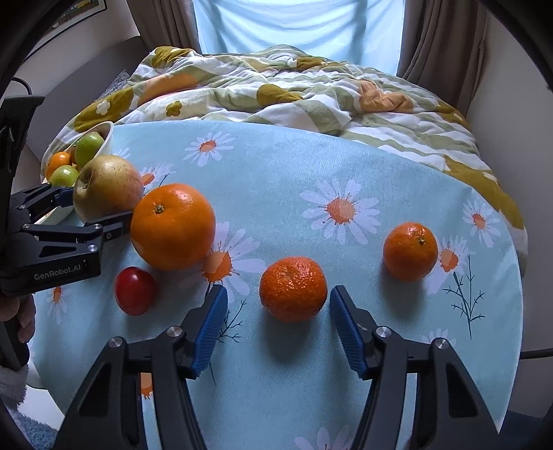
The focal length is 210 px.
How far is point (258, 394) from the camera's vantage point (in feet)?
0.322

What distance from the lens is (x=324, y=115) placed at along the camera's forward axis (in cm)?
43.4

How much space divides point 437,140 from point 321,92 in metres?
0.370

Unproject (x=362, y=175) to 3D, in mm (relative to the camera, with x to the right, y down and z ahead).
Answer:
(74, -52, 167)

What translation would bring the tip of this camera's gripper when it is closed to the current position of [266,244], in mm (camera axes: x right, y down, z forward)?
(-7, -31, 14)

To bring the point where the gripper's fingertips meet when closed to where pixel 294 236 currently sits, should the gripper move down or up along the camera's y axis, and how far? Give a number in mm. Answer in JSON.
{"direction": "up", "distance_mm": 36}

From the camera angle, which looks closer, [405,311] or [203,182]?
[405,311]

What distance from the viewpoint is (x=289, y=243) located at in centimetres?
14.2

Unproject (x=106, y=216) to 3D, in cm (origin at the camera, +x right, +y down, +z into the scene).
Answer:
(-12.6, -1.4, 12.0)

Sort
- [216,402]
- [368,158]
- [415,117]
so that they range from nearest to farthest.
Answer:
[216,402] → [368,158] → [415,117]

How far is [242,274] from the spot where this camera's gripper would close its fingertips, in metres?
0.026

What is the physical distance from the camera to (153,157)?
20.3cm

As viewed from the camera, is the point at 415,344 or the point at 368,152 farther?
the point at 368,152

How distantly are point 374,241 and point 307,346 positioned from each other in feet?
0.274

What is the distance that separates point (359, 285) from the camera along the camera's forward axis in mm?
125

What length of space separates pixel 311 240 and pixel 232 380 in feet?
0.341

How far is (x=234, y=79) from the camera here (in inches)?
24.99

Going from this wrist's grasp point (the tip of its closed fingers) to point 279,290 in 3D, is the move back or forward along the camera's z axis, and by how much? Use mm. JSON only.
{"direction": "back", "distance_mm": 30}

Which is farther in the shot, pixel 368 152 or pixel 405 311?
pixel 368 152

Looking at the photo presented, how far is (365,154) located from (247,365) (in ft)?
0.652

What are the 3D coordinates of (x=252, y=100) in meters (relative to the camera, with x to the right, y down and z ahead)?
(-0.069, -0.402, 0.537)

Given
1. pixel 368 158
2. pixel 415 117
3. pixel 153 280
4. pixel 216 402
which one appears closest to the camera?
pixel 216 402

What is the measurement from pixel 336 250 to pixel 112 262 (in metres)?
0.183

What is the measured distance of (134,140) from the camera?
0.231 metres

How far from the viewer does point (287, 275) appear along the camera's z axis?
0.102 m

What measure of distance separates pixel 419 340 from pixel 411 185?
130 mm

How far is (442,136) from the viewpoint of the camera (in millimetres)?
444
